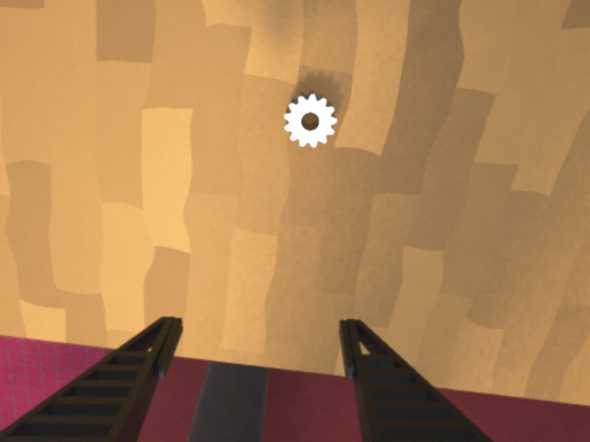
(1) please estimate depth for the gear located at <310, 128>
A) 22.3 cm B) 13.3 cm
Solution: A)
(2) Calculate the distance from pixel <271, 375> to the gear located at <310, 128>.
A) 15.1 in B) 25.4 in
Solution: B)
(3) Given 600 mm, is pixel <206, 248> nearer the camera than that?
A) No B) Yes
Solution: B)
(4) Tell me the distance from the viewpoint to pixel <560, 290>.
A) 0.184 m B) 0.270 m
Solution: B)
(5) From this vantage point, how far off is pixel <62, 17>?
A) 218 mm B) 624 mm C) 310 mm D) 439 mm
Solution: A)
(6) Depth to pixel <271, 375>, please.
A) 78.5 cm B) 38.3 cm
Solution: A)
